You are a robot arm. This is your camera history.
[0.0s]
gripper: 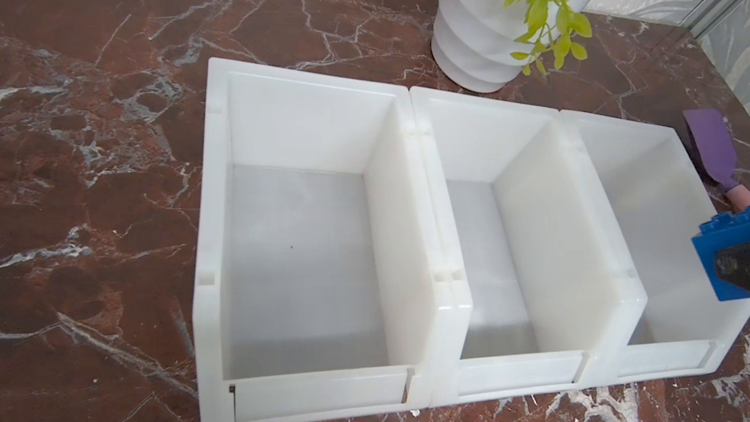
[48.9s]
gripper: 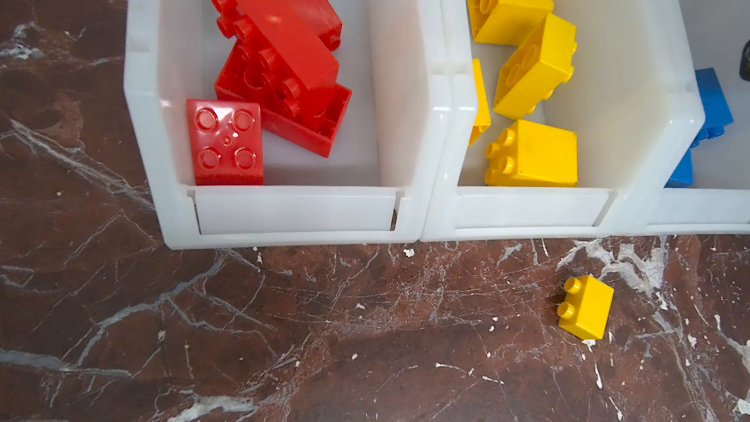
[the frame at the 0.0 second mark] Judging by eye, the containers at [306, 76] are 22.5 cm from the camera.
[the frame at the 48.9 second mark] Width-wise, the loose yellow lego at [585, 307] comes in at 2.8 cm.
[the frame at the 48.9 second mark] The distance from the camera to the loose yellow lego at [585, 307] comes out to 22.7 cm.
